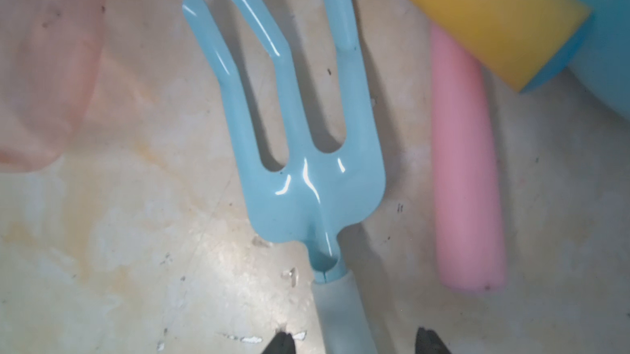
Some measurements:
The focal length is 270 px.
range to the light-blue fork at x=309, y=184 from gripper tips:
2.1 in.
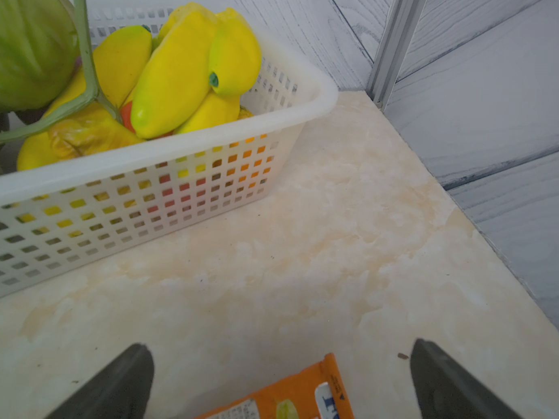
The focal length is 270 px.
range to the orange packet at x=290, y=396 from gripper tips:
2.2 in.
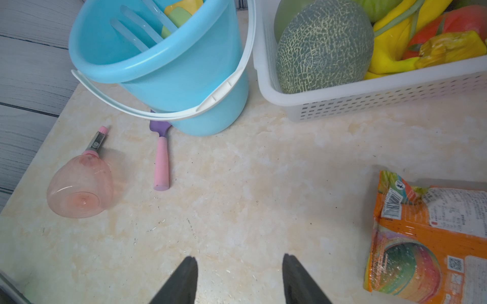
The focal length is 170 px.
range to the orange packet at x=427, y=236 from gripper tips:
8.2 in.
